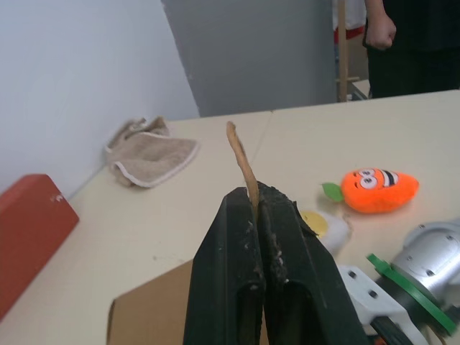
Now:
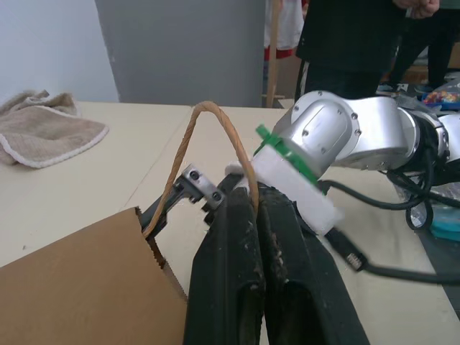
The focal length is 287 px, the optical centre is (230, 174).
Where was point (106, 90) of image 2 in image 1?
[187, 105]
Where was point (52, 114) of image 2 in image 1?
[152, 138]
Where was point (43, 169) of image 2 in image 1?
[153, 188]
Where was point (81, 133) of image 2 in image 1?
[177, 152]
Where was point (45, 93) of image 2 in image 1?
[143, 120]
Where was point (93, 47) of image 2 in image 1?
[173, 69]
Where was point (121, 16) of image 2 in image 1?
[193, 36]
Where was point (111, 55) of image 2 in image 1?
[188, 73]
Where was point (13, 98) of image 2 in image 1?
[120, 128]
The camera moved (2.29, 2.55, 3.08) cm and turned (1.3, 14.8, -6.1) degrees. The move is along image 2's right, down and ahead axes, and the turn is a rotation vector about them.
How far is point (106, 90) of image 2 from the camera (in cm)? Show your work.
Same point in image 1: (187, 105)
Lens distortion: small
With the camera's turn undone = (187, 105) rotated by (-1.3, -14.8, 6.1) degrees = (115, 99)
Parallax in x = 115 − 106 = 9 px, too small to triangulate
Depth by eye ≈ 94.6 cm
